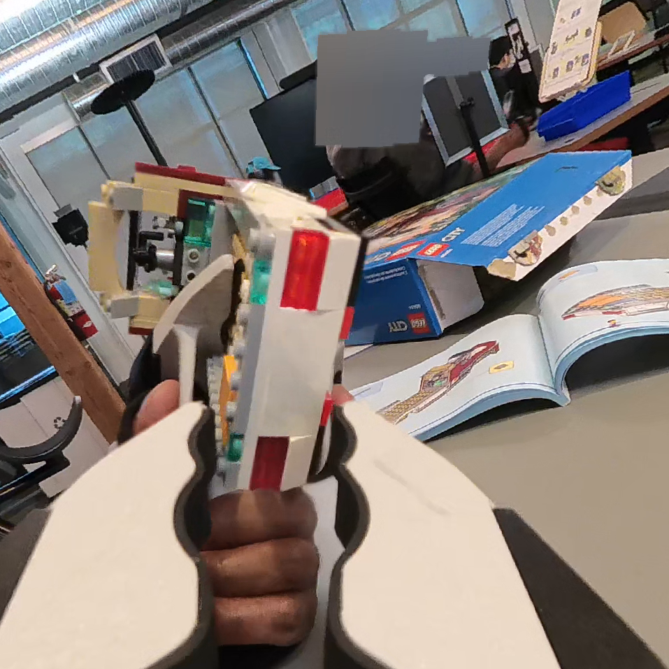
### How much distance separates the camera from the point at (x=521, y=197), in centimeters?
54.6

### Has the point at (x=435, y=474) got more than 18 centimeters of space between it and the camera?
No.

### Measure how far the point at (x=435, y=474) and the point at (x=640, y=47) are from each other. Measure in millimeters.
5359

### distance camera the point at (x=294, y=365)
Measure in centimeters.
13.4

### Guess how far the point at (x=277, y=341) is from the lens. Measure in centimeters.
13.1

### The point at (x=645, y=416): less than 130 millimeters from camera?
No.

